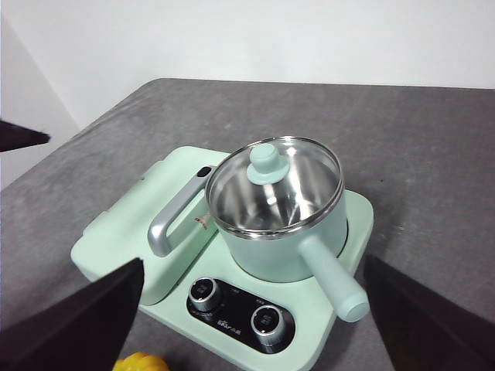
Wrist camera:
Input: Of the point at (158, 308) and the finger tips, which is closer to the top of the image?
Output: the finger tips
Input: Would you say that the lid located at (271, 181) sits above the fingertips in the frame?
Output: yes
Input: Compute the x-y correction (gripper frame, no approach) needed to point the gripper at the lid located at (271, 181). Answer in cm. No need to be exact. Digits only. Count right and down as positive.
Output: [2, 6]
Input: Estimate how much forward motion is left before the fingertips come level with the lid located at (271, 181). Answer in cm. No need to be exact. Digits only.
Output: 24
